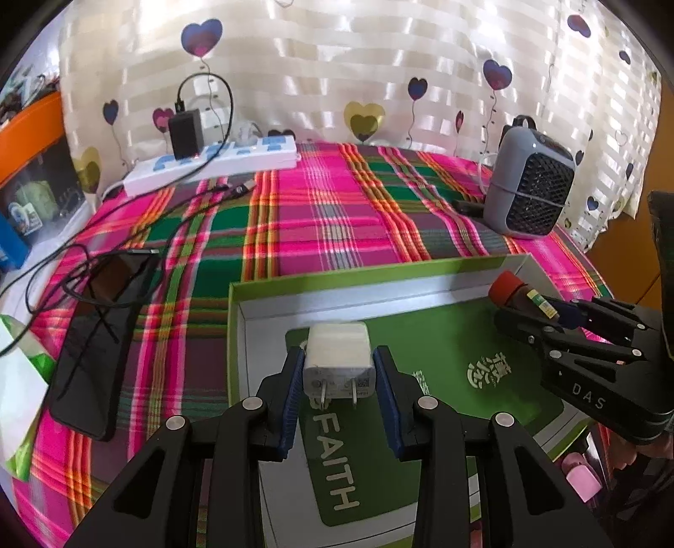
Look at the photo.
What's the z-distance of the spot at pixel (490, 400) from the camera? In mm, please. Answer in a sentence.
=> The camera is separated from the spot at pixel (490, 400) by 133 mm.
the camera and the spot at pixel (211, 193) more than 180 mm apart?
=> Yes.
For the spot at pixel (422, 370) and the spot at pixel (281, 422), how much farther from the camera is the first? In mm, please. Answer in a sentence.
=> The camera's distance to the spot at pixel (422, 370) is greater than its distance to the spot at pixel (281, 422) by 75 mm.
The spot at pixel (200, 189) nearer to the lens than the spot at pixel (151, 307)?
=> No.
